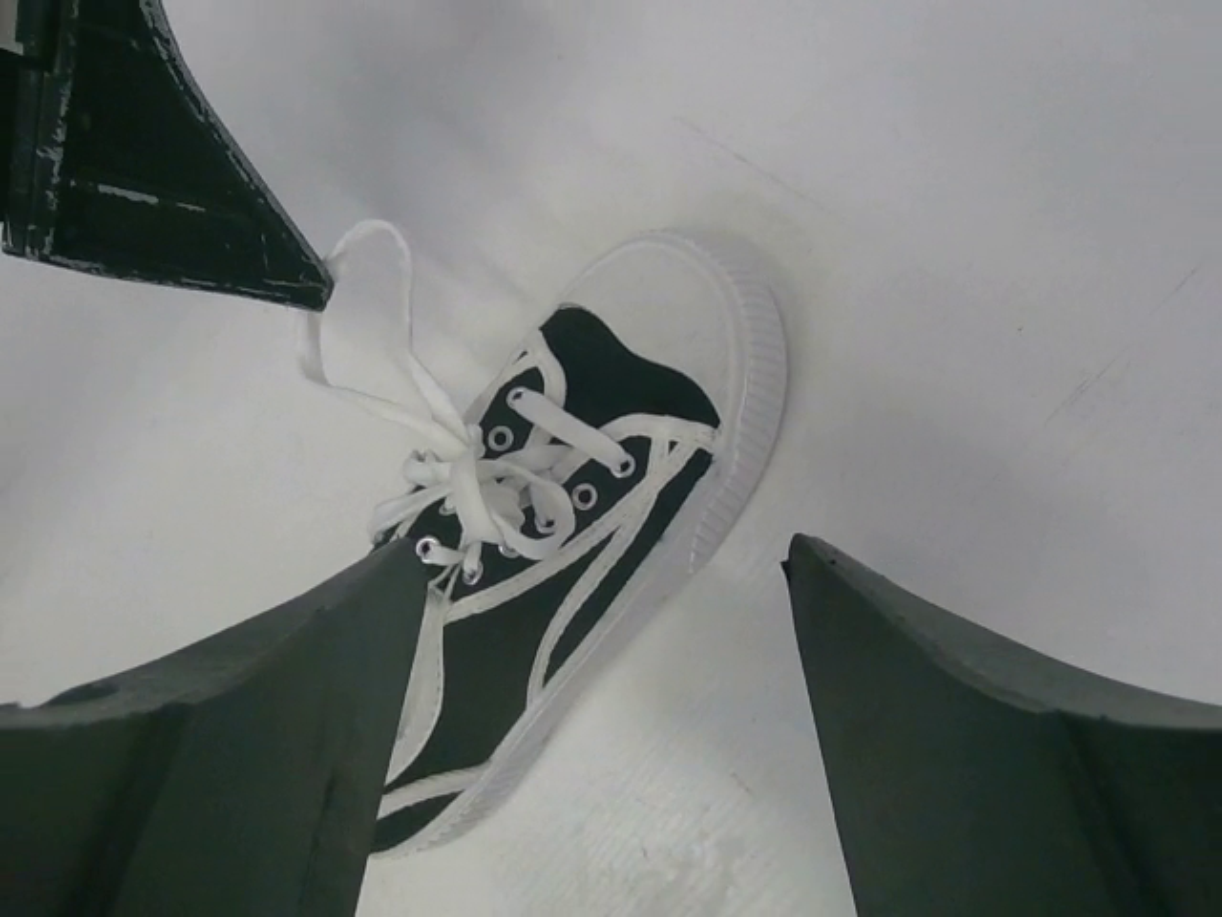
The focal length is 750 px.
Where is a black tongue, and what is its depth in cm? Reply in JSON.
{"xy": [613, 383], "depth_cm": 25.0}
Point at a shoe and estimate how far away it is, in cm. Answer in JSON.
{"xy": [596, 476], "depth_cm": 24.0}
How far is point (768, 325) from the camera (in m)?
0.254
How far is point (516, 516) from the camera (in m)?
0.227
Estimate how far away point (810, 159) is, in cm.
28.1
